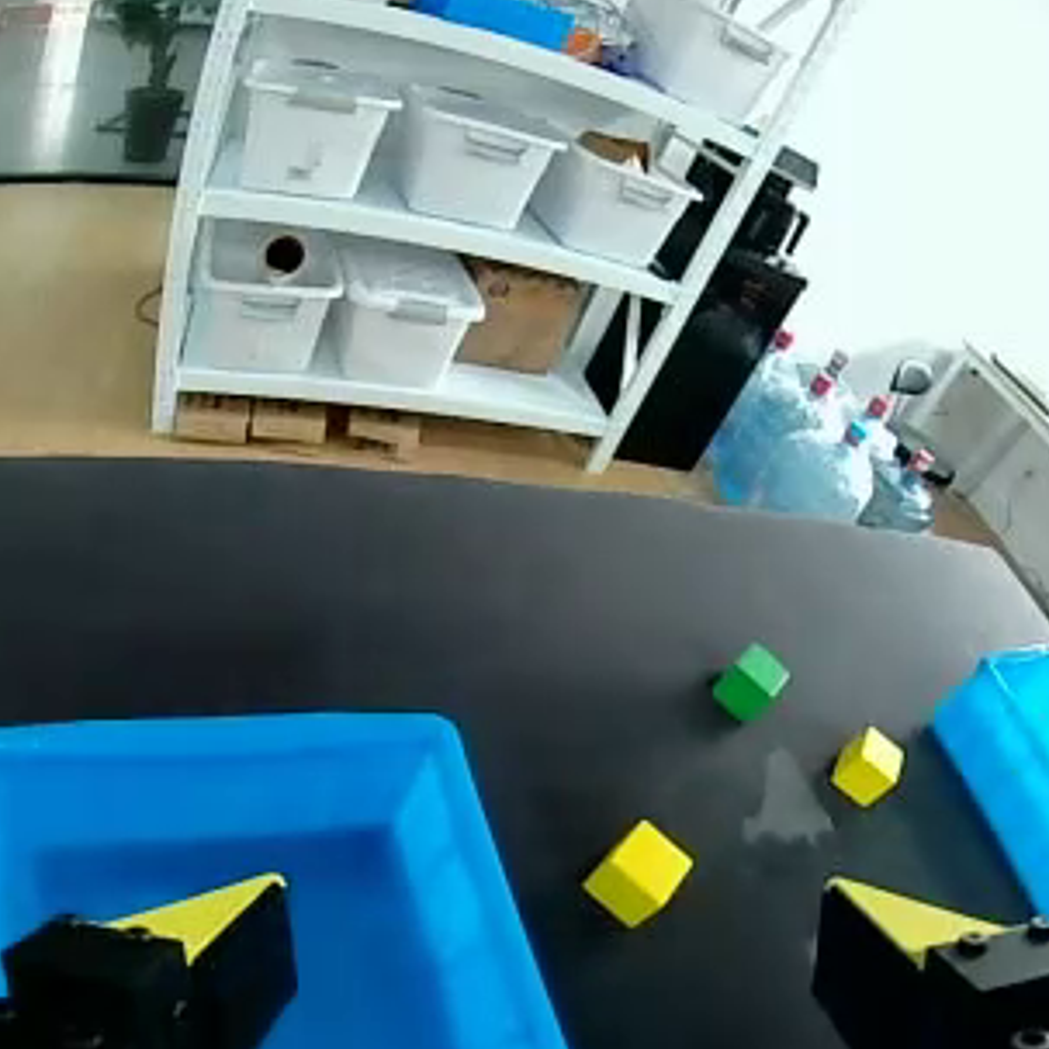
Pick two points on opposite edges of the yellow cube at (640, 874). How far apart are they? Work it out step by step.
Real span ≈ 3.9 cm
Endpoints: (609, 908), (670, 842)
Span in pixels = √((670 - 609)² + (908 - 842)²) = 90 px
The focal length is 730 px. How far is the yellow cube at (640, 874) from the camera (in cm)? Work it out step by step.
Distance from the camera = focal length × real span / span in pixels = 730 × 3.9 / 90 = 31.6 cm
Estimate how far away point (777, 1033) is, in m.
0.289
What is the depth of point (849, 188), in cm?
205.8
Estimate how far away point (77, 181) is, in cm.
203.4
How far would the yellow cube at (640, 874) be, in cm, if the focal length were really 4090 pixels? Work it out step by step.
Distance from the camera = focal length × real span / span in pixels = 4090 × 3.9 / 90 = 177.2 cm
